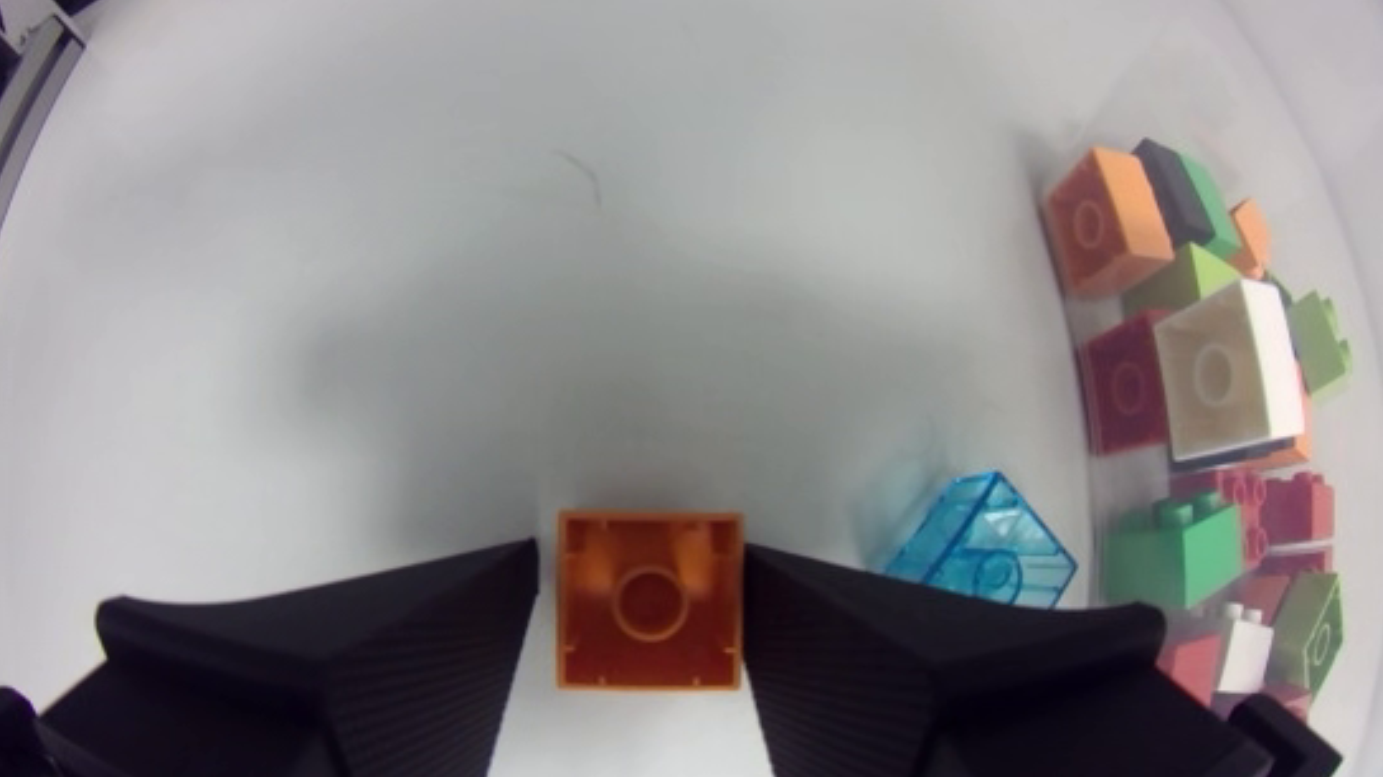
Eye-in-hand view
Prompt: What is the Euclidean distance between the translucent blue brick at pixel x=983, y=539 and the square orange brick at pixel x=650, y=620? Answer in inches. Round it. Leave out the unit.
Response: 3

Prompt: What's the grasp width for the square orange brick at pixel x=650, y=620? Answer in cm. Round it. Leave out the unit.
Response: 4

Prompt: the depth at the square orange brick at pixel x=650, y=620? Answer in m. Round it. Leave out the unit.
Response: 0.11

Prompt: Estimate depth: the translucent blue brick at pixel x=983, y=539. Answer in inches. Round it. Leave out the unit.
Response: 4

